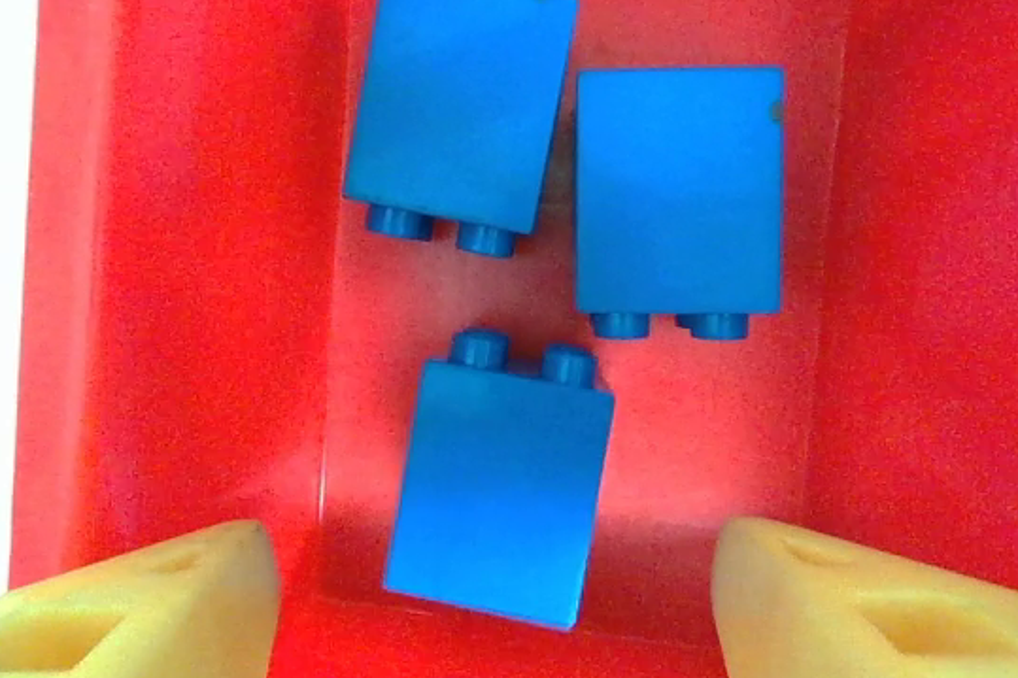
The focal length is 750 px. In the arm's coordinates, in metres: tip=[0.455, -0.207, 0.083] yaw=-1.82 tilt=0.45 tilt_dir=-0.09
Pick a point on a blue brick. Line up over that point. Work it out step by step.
Blue brick: at (509, 444)
Going straight down, the gripper lands at: (501, 509)
Offset right in the image ~ 0.001 m
Offset up in the image ~ 0.009 m
Image right, in the arm's axes = (cos(yaw), sin(yaw)) = (cos(-1.82), sin(-1.82)) = (-0.247, -0.969)
Image up, in the arm's axes = (-sin(yaw), cos(yaw)) = (0.969, -0.247)
Move = offset right * image right + offset up * image up = 0.001 * (-0.247, -0.969) + 0.009 * (0.969, -0.247) = (0.008, -0.003) m
New position = tip + move = (0.455, -0.207) + (0.008, -0.003) = (0.463, -0.210) m
Distance to move = sqrt(0.008**2 + (-0.003)**2) = 0.009 m
Already lined up (within 0.02 m)? 0.009 < 0.02, so yes
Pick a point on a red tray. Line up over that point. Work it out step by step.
Red tray: at (227, 344)
Going straight down, the gripper lands at: (501, 509)
Offset right in the image ~ -0.042 m
Offset up in the image ~ 0.026 m
Image right, in the arm's axes = (cos(yaw), sin(yaw)) = (cos(-1.82), sin(-1.82)) = (-0.247, -0.969)
Image up, in the arm's axes = (-sin(yaw), cos(yaw)) = (0.969, -0.247)
Move = offset right * image right + offset up * image up = -0.042 * (-0.247, -0.969) + 0.026 * (0.969, -0.247) = (0.036, 0.034) m
New position = tip + move = (0.455, -0.207) + (0.036, 0.034) = (0.491, -0.173) m
Distance to move = sqrt(0.036**2 + 0.034**2) = 0.050 m
Already lined up (within 0.02 m)? 0.050 >= 0.02, so no
